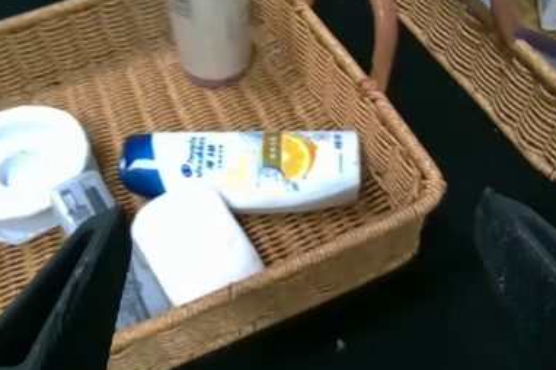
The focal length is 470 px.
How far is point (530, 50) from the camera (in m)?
0.312
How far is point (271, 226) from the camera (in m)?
0.332
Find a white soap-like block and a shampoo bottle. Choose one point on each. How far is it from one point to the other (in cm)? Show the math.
White soap-like block: pixel (189, 246), depth ~ 28.7 cm
Shampoo bottle: pixel (243, 169), depth ~ 31.4 cm
Offset across the image ~ 5.9 cm
Depth offset = 31.4 - 28.7 = 2.7 cm
Distance = sqrt(offset across the image**2 + depth offset**2) = sqrt(5.9**2 + 2.7**2) = 6.5 cm
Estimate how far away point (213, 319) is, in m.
0.264
